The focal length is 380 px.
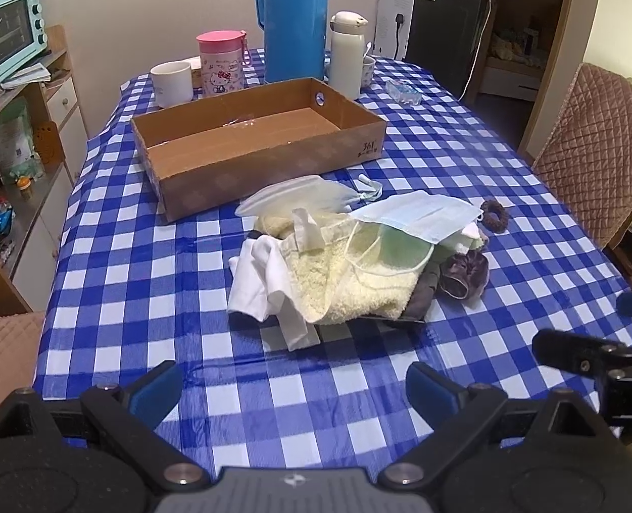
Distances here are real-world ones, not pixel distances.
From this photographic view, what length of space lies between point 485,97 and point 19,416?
145.96 inches

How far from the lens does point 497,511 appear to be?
0.147 ft

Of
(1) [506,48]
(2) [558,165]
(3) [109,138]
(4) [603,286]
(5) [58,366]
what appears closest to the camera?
(5) [58,366]

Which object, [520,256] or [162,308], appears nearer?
[162,308]

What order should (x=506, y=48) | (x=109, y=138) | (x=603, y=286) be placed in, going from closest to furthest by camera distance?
(x=603, y=286) → (x=109, y=138) → (x=506, y=48)

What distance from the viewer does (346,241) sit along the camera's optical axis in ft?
1.185

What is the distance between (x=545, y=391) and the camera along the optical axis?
315 mm

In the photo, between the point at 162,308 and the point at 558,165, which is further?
the point at 558,165

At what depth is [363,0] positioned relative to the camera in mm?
1224

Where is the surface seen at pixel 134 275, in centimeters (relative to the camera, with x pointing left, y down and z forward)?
(20.1, 2.0, 38.3)

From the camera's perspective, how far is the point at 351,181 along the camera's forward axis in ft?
1.736

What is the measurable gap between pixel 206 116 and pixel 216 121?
0.023m

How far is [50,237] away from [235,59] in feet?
2.703

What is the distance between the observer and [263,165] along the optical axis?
46.5 centimetres

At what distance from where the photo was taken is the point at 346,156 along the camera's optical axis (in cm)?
53.5

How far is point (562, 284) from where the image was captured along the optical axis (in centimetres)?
42.3

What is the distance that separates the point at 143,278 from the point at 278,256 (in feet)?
0.551

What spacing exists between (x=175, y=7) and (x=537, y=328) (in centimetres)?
145.1

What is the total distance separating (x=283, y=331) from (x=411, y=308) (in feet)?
0.381

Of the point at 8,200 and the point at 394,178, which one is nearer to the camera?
the point at 394,178

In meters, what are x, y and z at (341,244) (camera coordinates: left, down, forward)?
(-0.024, -0.011, 0.356)

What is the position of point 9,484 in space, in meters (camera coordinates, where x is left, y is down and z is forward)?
(0.054, 0.040, 0.040)

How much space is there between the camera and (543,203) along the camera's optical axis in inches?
21.59
